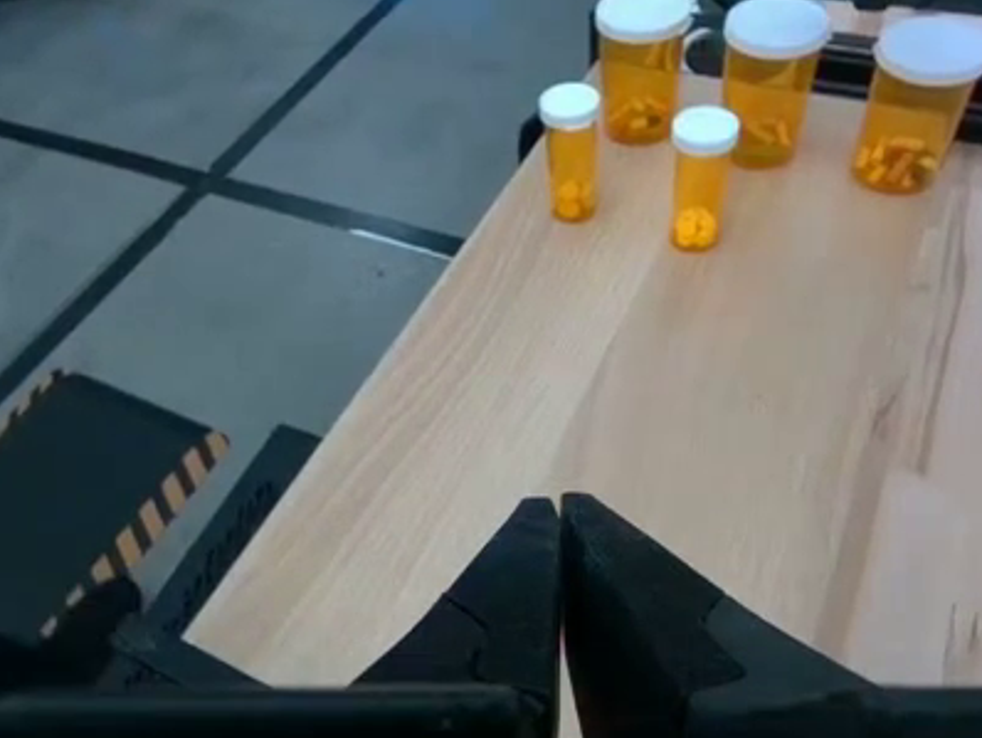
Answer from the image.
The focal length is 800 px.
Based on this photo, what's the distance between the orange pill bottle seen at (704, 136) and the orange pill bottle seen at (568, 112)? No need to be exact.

It's about 6 centimeters.

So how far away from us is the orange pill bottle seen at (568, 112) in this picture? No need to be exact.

Approximately 35 centimeters.

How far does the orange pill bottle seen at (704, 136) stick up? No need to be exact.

Its top is 6 centimeters up.

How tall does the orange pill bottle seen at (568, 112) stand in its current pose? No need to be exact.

It's 6 centimeters tall.

